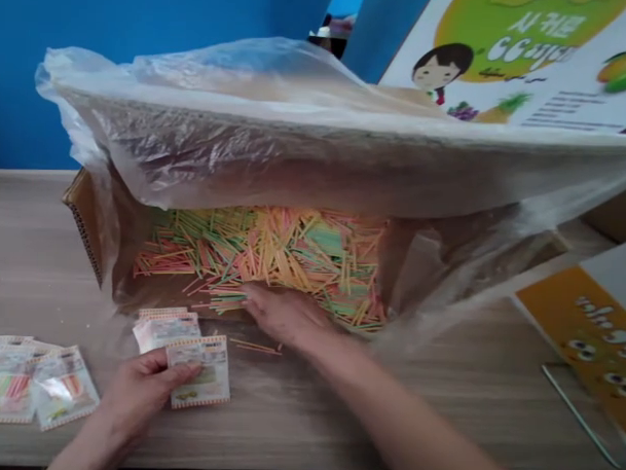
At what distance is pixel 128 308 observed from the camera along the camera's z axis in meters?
0.358

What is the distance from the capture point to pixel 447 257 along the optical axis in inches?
15.48

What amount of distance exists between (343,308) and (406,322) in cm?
10.6

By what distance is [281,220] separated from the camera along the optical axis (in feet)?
1.637

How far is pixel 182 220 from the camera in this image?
475mm

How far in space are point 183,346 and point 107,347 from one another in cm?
13.3

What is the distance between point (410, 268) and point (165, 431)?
0.355 meters

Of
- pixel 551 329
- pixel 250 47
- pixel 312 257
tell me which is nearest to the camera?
pixel 250 47

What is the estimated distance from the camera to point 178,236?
1.522ft

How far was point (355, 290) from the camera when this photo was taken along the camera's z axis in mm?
503

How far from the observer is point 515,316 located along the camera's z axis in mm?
614

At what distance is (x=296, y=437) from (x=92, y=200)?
0.379m

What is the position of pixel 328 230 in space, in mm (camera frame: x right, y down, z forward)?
(18, -7, 522)

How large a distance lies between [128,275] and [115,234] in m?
0.189

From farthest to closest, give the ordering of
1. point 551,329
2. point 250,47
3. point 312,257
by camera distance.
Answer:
point 551,329
point 312,257
point 250,47

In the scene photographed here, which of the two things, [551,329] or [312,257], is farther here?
[551,329]

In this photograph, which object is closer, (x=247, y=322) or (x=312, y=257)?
(x=247, y=322)

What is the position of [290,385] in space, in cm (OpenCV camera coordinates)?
(-2.4, 23.8, 37.0)

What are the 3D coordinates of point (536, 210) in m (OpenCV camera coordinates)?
(0.169, -0.022, 0.338)

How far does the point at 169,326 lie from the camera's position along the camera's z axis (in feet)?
1.179

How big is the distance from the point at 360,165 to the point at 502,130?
0.255 ft

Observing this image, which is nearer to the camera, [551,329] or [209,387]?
[209,387]

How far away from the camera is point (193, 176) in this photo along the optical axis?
187 mm
